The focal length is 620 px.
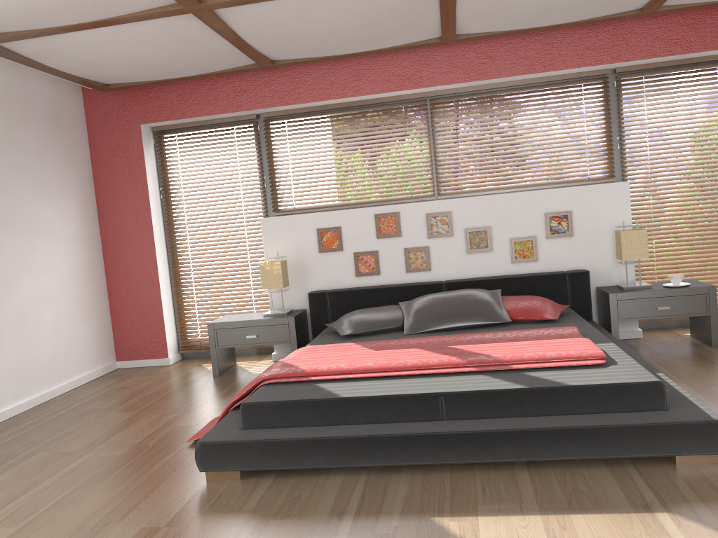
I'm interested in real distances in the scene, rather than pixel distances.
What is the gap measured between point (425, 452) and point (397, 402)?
26 centimetres

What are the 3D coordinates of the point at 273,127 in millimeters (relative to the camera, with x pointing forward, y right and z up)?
(5346, -732, 1215)

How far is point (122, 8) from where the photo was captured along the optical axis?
338cm

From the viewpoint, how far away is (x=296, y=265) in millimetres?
5130

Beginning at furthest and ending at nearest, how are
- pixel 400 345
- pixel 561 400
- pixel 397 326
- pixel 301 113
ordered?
pixel 301 113
pixel 397 326
pixel 400 345
pixel 561 400

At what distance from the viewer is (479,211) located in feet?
16.0

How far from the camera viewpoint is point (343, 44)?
170 inches

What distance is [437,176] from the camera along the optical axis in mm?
5169

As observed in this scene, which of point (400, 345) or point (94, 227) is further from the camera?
point (94, 227)

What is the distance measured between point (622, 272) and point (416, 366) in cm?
245

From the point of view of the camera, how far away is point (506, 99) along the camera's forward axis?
5.03 m

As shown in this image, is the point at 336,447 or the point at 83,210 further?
the point at 83,210

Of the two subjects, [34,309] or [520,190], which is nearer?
[34,309]

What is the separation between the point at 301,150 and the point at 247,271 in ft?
3.87

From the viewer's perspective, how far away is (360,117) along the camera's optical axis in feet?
17.2

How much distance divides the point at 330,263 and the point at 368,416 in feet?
7.99

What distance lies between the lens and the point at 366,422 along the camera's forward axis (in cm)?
277

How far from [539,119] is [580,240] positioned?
1.07 metres

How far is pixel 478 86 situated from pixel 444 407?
10.4 feet

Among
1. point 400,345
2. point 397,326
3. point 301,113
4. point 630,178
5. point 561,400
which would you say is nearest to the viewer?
point 561,400

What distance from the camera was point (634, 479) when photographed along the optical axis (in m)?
2.39

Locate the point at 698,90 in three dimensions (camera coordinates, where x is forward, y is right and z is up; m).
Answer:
(4.81, 2.62, 1.38)

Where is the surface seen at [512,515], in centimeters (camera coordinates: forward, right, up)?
(220, 54, -87)
